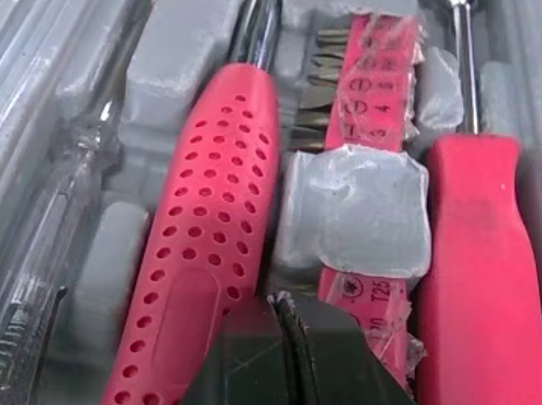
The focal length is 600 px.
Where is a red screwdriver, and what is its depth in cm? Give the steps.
Position in the image: (477, 360)
Edge pixels: (427, 274), (534, 263)
Apparent size = √((534 − 427)² + (274 − 263)²) = 108 px
Actual size ≈ 2.0 cm
Distance = focal length × actual size ÷ apparent size = 600 × 2.0 ÷ 108 = 11.1 cm
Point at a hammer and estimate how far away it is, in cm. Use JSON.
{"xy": [205, 251], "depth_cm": 11.1}
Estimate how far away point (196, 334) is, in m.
0.103
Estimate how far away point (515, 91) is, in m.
0.151
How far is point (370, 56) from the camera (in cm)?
14.5
